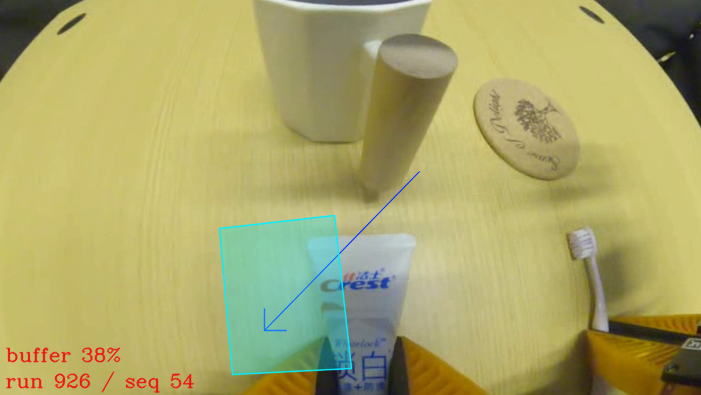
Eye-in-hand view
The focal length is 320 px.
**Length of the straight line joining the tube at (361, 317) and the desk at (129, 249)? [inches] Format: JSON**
{"value_in": 5.8}

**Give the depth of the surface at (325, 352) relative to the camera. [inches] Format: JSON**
{"value_in": 4.8}

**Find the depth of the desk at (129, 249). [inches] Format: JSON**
{"value_in": 6.2}

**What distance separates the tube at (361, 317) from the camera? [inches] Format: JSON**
{"value_in": 5.4}

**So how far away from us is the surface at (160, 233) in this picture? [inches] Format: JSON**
{"value_in": 6.4}

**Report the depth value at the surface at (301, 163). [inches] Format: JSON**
{"value_in": 7.2}

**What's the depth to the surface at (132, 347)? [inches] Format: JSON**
{"value_in": 5.3}

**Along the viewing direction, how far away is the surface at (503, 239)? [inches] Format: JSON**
{"value_in": 6.8}

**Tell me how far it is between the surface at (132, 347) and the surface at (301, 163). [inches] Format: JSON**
{"value_in": 6.7}

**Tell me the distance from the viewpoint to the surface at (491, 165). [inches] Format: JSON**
{"value_in": 7.5}

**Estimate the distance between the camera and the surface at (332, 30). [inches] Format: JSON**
{"value_in": 3.8}

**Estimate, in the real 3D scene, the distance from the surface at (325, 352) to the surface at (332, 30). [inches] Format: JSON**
{"value_in": 5.8}

